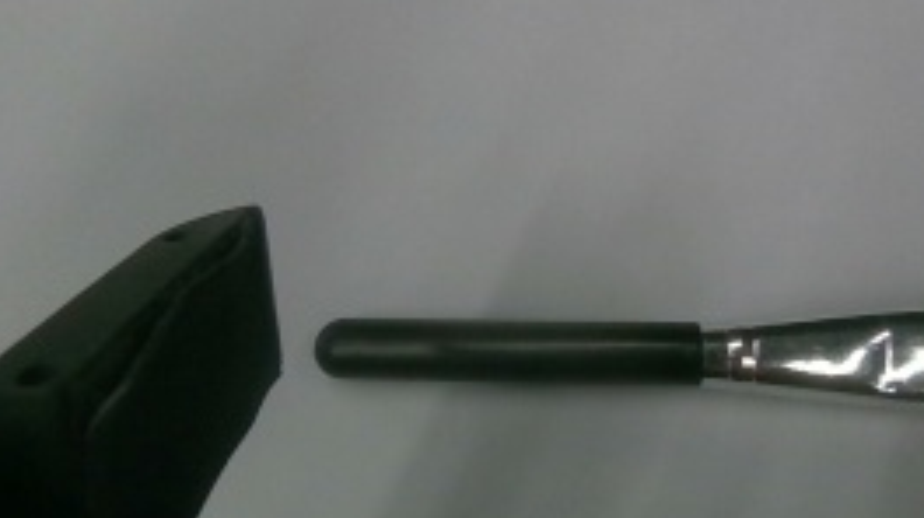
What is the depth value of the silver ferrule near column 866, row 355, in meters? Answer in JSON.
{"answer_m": 0.144}
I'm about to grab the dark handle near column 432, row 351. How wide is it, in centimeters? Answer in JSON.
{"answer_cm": 1.1}
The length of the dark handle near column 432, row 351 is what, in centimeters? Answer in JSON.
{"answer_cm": 7.4}
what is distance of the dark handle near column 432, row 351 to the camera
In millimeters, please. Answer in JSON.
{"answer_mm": 145}
